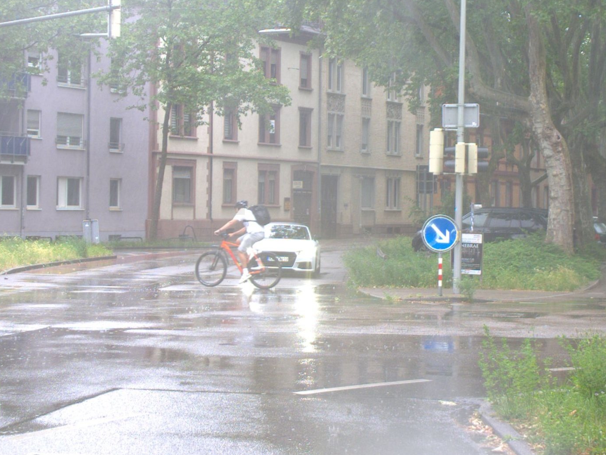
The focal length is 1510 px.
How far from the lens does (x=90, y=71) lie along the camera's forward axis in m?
55.3

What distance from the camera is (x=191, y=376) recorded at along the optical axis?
511 inches

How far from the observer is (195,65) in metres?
67.0

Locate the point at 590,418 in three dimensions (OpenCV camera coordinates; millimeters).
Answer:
(1916, 1263, 10102)

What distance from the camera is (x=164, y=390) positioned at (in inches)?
467

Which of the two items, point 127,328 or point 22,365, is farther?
point 22,365

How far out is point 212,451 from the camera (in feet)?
30.0

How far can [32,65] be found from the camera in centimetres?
5201

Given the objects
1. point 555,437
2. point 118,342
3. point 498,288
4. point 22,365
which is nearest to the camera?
point 555,437

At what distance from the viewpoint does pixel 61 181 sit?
65.8 metres

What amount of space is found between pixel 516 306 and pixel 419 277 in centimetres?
510

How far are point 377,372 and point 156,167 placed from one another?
45801 millimetres

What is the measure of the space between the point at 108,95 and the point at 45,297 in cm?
3984

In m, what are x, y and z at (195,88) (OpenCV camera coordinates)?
(-4.52, -5.79, 63.18)

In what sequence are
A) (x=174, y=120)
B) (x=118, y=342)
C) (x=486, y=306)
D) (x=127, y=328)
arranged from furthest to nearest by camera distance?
1. (x=174, y=120)
2. (x=486, y=306)
3. (x=127, y=328)
4. (x=118, y=342)

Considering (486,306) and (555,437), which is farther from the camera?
(486,306)

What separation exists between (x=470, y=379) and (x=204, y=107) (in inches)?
1465

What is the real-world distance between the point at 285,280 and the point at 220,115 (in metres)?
46.0

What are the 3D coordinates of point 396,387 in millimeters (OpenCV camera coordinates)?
(1676, 2839, 27107)

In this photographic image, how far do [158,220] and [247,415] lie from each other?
6177cm

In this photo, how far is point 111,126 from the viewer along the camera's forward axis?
6885cm

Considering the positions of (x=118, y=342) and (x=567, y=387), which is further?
(x=118, y=342)

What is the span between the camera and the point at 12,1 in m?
49.7
